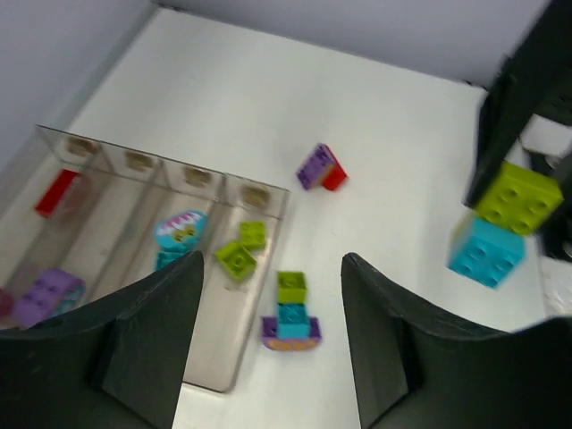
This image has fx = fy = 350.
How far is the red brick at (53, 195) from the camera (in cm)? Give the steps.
True size ≈ 6.6 cm
Endpoints: (40, 214), (71, 170)
Size in the image = sqrt((71 - 40)^2 + (214 - 170)^2) = 54 px
Distance = focal length * true size / size in the image = 350 * 6.6 / 54 = 42.8 cm
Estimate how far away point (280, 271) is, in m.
0.392
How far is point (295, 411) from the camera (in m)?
0.356
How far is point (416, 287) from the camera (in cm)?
43.9
